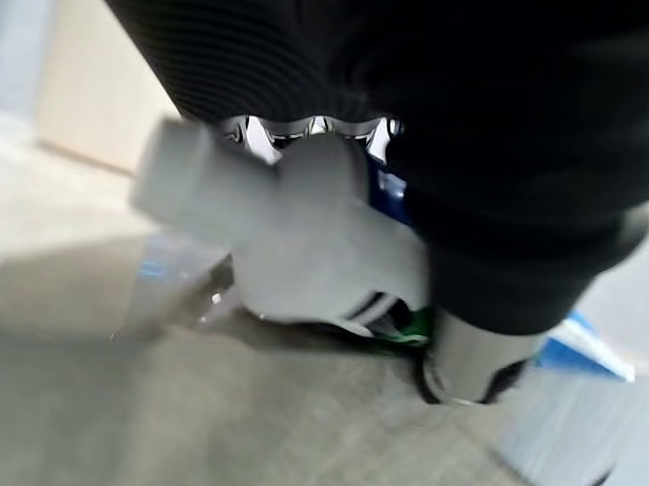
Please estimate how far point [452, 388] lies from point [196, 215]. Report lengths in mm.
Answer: The vector from point [452, 388] to point [196, 215] has a length of 126mm.
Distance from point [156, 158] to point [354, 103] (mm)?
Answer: The distance separating point [354, 103] and point [156, 158] is roughly 50mm.
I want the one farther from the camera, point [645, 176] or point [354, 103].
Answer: Ranking point [645, 176] and point [354, 103] by depth, the farther comes out as point [354, 103].
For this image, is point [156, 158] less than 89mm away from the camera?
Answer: yes
